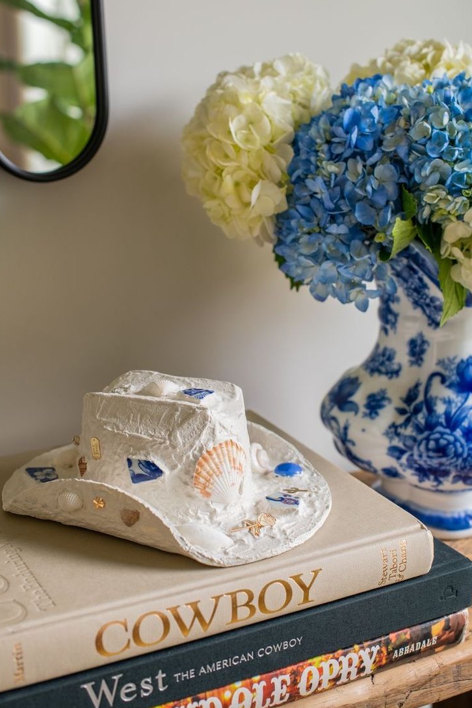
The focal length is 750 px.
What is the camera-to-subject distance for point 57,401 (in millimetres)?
760

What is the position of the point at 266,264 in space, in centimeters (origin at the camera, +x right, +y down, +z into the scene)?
(3, -10, 83)

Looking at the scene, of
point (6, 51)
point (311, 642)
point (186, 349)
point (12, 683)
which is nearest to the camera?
point (12, 683)

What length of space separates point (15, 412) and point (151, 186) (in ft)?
0.87

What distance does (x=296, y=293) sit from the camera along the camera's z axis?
33.6 inches

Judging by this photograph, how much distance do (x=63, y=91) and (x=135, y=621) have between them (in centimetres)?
47

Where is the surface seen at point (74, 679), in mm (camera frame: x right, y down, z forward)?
(-96, 194, 445)

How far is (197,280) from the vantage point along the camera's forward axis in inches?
31.4

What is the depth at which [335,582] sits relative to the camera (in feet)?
1.69

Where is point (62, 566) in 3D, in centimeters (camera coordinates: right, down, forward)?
(-12, 14, 50)

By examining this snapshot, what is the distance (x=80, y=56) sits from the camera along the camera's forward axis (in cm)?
68

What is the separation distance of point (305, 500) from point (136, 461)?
0.45 feet

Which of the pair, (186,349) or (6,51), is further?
(186,349)

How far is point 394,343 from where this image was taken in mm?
717

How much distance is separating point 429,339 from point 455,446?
0.33ft

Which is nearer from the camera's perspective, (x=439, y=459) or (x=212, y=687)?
(x=212, y=687)

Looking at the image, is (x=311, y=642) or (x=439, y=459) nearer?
(x=311, y=642)

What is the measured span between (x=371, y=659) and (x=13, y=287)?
1.50 feet

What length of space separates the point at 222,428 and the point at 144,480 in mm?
66

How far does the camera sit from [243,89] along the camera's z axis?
2.10ft

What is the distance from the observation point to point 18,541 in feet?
1.76

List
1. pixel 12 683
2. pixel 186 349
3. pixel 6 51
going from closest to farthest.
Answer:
1. pixel 12 683
2. pixel 6 51
3. pixel 186 349

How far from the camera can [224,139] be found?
2.09 ft
